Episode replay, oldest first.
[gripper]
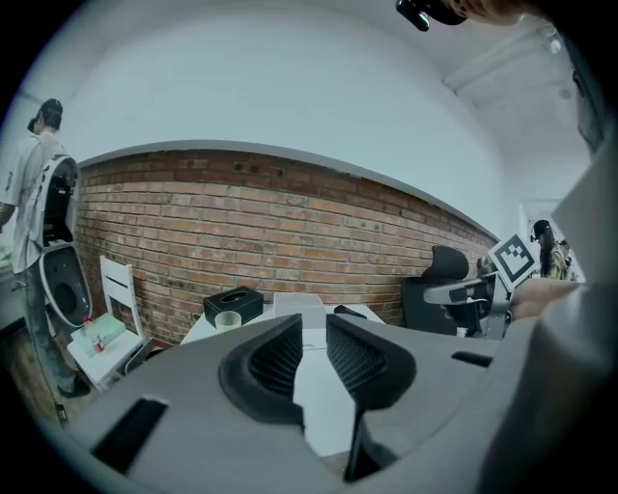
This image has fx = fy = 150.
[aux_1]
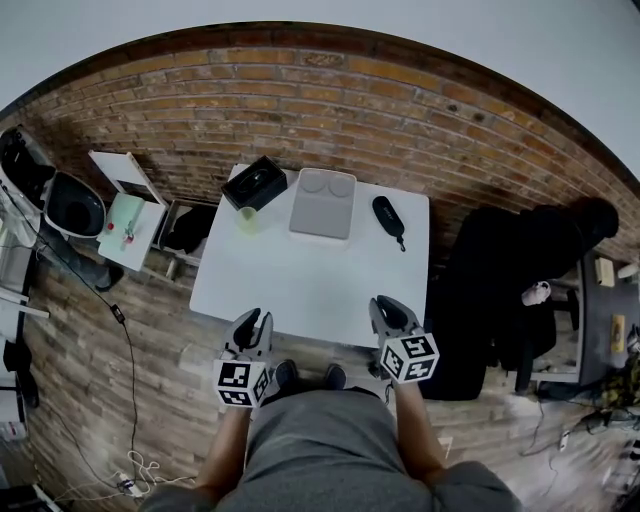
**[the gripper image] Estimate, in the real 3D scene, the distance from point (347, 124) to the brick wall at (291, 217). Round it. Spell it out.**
Eighteen inches

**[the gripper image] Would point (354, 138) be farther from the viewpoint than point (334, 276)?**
No

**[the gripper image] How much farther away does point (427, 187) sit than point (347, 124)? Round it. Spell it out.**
Five inches

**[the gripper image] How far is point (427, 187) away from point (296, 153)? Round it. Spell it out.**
Twenty-six inches

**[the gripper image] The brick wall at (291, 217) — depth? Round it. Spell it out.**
Twenty-five inches

